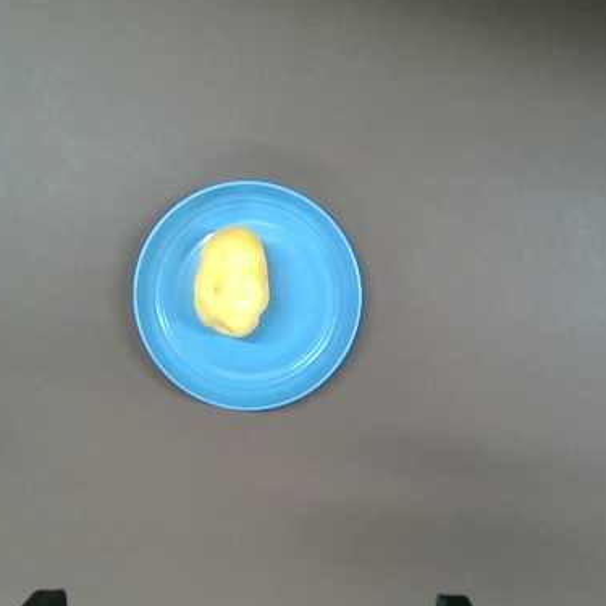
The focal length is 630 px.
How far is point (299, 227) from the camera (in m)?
0.55
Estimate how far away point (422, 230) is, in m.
0.56
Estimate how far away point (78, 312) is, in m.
0.56
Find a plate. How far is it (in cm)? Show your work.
Pixel: (264, 370)
Opposite edges: (248, 181), (248, 409)
Apparent span = 409 − 181 = 228 px
Physical span ≈ 19.8 cm
Depth = focal length × physical span / apparent span = 630 × 19.8 / 228 = 54.7 cm
